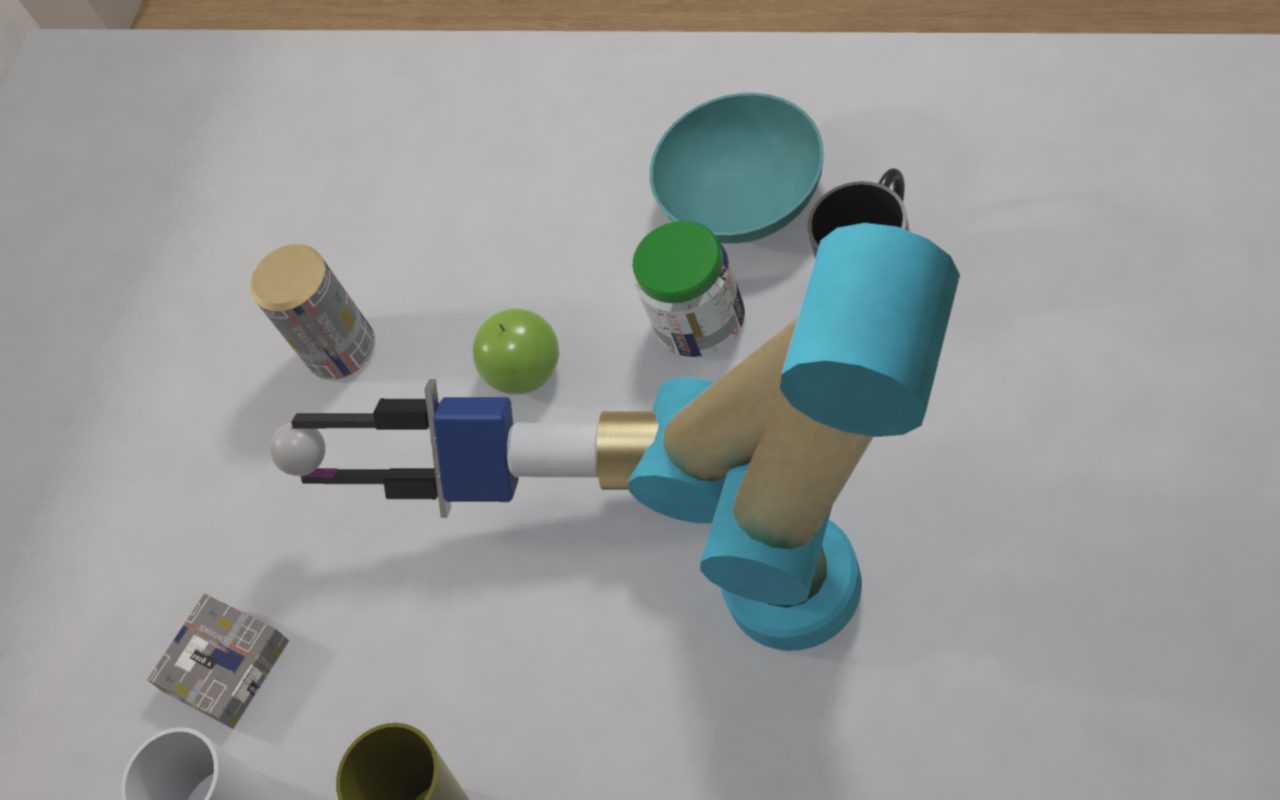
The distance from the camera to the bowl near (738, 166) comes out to 1.46 meters.
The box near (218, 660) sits 1.31 meters from the camera.
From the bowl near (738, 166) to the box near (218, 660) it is 0.61 meters.
